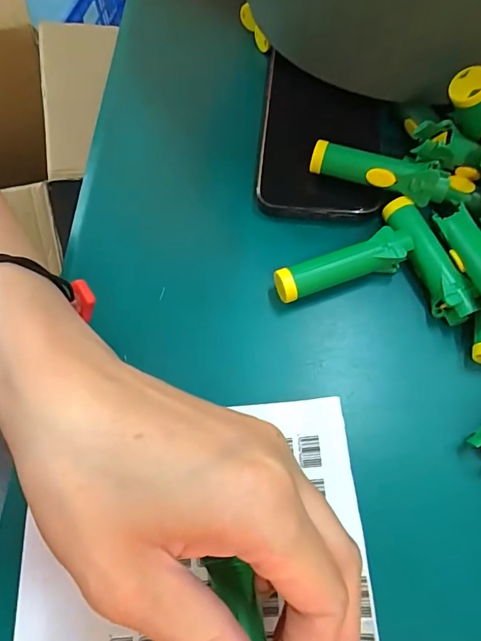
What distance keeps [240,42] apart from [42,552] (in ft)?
1.24

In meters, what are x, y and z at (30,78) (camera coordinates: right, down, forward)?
(-0.347, -0.399, 0.706)

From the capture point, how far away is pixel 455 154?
252 millimetres

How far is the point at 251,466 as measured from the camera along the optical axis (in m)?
0.12

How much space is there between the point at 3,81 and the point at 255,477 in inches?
32.84

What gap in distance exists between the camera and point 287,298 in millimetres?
244

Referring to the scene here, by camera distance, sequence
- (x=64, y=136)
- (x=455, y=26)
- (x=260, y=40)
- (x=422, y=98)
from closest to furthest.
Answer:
(x=455, y=26)
(x=422, y=98)
(x=260, y=40)
(x=64, y=136)

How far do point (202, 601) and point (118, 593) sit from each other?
27 mm

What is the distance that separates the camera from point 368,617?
0.18 meters

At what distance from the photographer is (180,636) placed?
0.12 meters

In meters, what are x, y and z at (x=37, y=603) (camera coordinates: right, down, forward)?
(-0.092, 0.129, 0.196)

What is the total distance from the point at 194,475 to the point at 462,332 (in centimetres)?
19.1

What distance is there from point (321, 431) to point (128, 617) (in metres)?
0.12

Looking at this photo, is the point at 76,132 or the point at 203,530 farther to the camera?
the point at 76,132

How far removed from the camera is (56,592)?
7.73 inches

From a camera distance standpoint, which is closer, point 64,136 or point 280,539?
point 280,539

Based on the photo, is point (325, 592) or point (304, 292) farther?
point (304, 292)

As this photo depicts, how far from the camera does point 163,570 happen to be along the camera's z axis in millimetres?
123

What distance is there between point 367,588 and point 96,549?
0.12m

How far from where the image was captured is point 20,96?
28.32 inches

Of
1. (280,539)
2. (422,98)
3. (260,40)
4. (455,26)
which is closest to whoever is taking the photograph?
(280,539)

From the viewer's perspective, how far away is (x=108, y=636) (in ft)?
0.62

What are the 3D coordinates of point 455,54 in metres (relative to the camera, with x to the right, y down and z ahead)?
(0.125, -0.154, 0.249)
